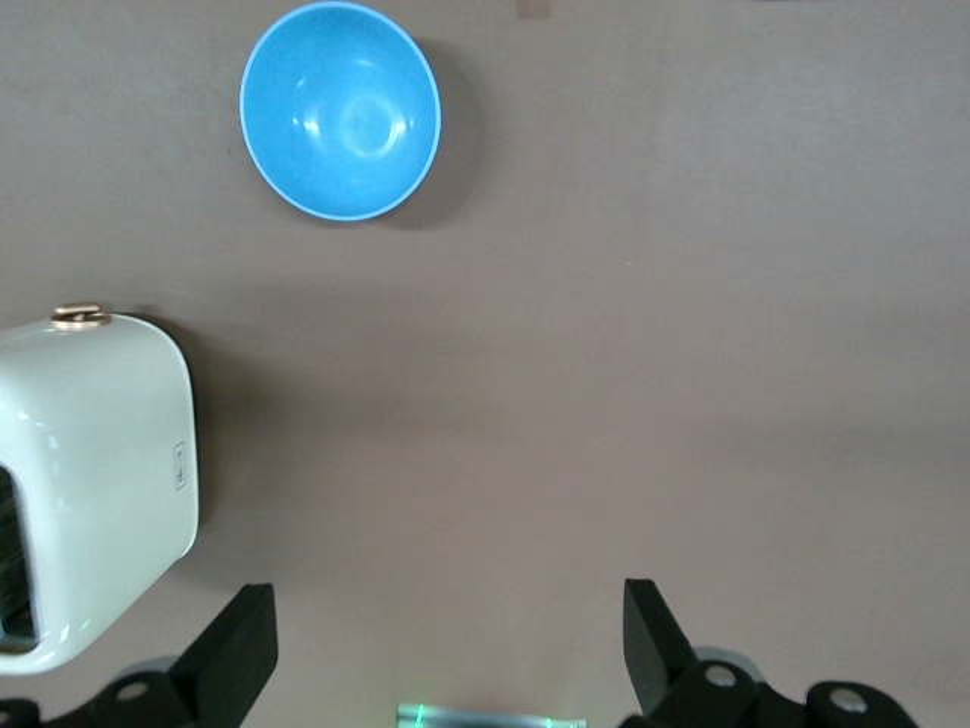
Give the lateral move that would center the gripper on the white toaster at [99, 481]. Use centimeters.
25.4 left
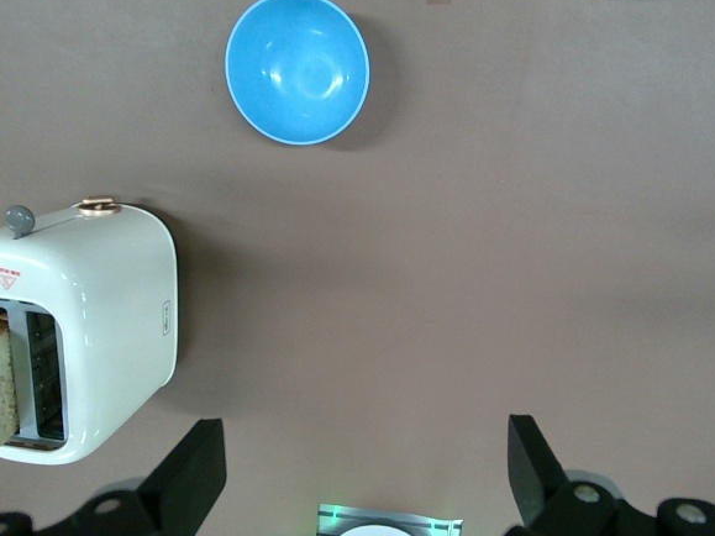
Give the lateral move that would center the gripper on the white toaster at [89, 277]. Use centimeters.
26.2 left
